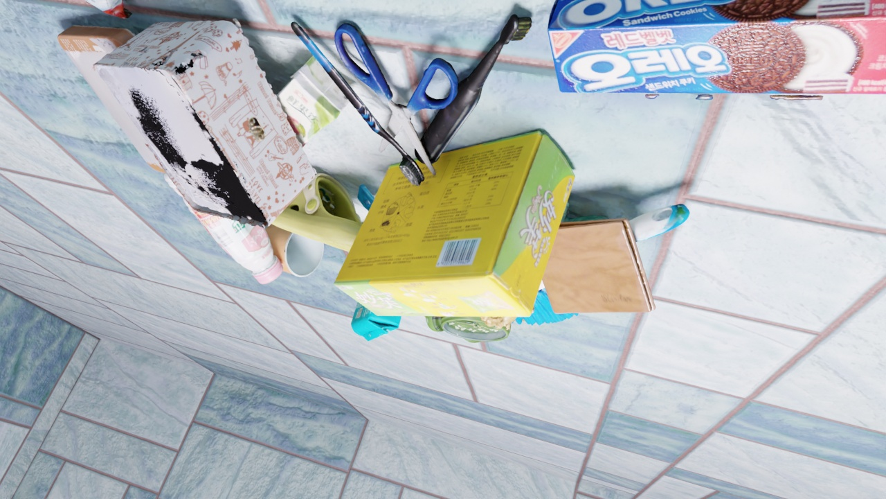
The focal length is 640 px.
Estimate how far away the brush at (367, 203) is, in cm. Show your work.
Edge pixels: (359, 187), (545, 290)
Physical size across the view ≈ 24.7 cm
Size in the image = √((545 − 359)² + (290 − 187)²) = 213 px
Depth = focal length × physical size ÷ size in the image = 640 × 24.7 ÷ 213 = 74.2 cm
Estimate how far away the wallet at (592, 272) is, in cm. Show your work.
Edge pixels: (542, 282), (648, 282)
Physical size across the view ≈ 10.4 cm
Size in the image = 648 − 542 = 106 px
Depth = focal length × physical size ÷ size in the image = 640 × 10.4 ÷ 106 = 62.8 cm
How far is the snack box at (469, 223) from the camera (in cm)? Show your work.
Edge pixels: (336, 285), (571, 164)
Physical size across the view ≈ 25.7 cm
Size in the image = √((571 − 336)² + (285 − 164)²) = 264 px
Depth = focal length × physical size ÷ size in the image = 640 × 25.7 ÷ 264 = 62.3 cm
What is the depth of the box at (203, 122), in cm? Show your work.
Edge pixels: (60, 34), (313, 177)
Physical size across the view ≈ 28.8 cm
Size in the image = √((313 − 60)² + (177 − 34)²) = 291 px
Depth = focal length × physical size ÷ size in the image = 640 × 28.8 ÷ 291 = 63.3 cm
